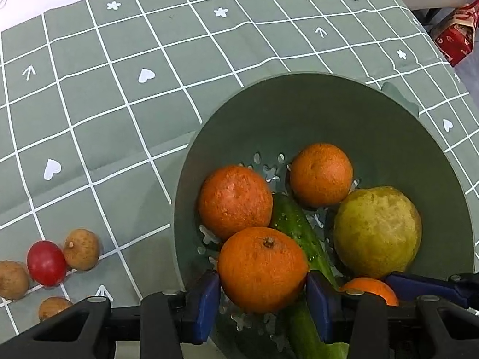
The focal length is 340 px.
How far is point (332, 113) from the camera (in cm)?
22.9
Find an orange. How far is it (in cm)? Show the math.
Position in the image: (261, 266)
Edge pixels: (223, 246), (298, 293)
Size in the image = √((298 - 223)² + (293 - 246)²) = 89 px
Actual size ≈ 3.9 cm
Distance from the camera = focal length × actual size / size in the image = 340 × 3.9 / 89 = 14.9 cm
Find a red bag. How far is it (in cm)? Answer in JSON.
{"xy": [453, 36], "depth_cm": 97.5}
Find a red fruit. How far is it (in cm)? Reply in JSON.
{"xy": [46, 262], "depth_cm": 17.6}
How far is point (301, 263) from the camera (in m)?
0.149
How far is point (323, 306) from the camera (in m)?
0.110
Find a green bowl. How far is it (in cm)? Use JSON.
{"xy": [264, 125], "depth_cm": 22.0}
